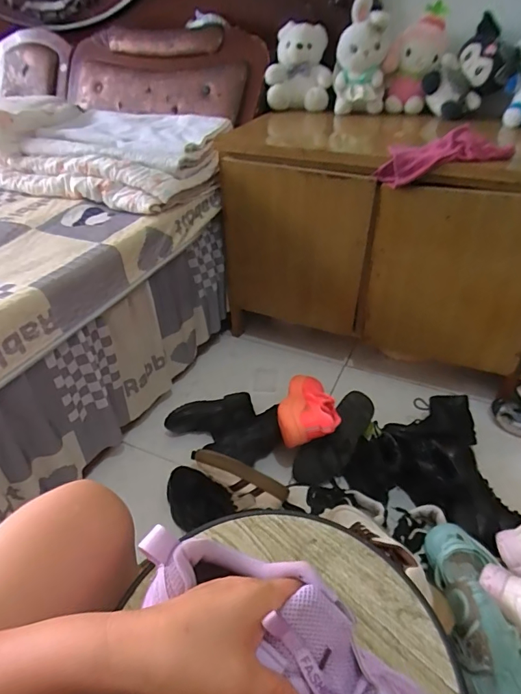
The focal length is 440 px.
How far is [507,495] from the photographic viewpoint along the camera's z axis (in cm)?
92.6

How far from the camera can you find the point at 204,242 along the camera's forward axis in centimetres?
107.8

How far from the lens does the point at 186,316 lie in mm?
1120

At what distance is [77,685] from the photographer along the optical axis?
23.1 cm

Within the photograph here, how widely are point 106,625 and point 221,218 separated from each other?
995mm

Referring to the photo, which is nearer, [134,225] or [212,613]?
[212,613]

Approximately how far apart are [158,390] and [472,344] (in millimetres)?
750

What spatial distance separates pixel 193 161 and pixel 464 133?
57.1 cm

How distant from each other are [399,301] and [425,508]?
1.471ft

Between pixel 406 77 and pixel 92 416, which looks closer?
pixel 92 416

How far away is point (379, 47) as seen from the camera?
3.489 ft

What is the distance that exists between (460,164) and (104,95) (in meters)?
0.990

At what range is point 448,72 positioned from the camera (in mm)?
1057

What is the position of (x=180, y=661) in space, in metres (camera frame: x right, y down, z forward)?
(-0.043, 0.168, 0.233)

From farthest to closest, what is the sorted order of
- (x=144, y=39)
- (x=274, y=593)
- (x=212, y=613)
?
(x=144, y=39), (x=274, y=593), (x=212, y=613)

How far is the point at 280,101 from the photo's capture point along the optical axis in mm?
1152

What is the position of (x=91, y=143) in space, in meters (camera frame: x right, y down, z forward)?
(-0.397, -0.479, 1.024)

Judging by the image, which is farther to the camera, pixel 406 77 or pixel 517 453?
pixel 406 77

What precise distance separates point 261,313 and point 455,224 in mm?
565

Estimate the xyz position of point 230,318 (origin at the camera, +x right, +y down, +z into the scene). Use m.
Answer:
(-0.088, -0.086, 1.300)

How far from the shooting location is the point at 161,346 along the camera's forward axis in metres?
1.017

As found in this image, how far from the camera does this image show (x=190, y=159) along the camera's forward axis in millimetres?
994

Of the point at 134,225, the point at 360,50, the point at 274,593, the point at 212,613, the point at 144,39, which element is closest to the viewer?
the point at 212,613
